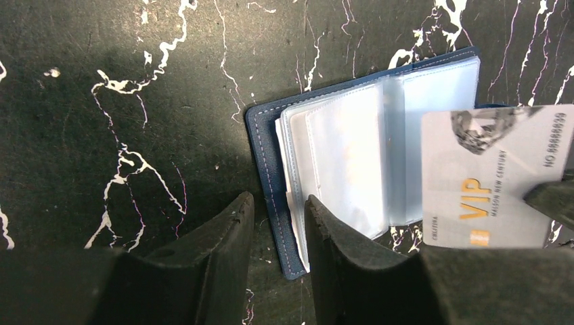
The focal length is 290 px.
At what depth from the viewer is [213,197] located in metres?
0.14

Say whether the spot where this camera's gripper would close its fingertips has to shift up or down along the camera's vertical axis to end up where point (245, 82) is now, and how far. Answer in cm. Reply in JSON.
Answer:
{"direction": "up", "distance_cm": 5.5}

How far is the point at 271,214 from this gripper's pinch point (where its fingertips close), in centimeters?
1.2

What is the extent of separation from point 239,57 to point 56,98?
2.83 inches

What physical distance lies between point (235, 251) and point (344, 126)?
0.288 feet

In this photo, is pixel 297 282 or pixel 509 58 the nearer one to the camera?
pixel 297 282

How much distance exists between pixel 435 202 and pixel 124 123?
0.15 meters

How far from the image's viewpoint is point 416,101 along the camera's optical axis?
162 mm

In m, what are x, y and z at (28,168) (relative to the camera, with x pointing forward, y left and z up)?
(0.108, 0.095, -0.001)

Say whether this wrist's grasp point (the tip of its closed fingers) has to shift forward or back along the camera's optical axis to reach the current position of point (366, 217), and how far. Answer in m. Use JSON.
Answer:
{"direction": "forward", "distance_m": 0.031}

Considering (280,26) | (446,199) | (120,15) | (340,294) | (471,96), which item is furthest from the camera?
(471,96)

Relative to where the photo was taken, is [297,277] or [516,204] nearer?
[516,204]

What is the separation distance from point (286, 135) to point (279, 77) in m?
0.03

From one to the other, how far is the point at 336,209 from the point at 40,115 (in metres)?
0.14

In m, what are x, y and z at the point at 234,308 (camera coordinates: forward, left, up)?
(0.098, 0.016, -0.048)

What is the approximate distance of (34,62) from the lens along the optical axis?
100 millimetres

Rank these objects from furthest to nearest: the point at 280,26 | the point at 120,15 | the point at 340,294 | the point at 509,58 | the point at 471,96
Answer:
the point at 509,58, the point at 471,96, the point at 280,26, the point at 120,15, the point at 340,294

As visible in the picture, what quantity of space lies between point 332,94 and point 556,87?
0.23 metres

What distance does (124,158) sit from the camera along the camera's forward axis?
0.397ft

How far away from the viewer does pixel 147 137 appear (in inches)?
4.81

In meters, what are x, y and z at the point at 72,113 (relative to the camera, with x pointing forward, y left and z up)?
(0.109, 0.079, 0.020)

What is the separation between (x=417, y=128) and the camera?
6.55 inches

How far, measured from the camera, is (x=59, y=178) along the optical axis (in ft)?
0.37

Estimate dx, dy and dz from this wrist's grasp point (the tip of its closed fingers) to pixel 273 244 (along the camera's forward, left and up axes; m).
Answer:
(0.016, 0.002, -0.027)

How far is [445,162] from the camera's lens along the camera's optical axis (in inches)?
5.74

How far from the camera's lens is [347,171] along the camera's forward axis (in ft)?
0.53
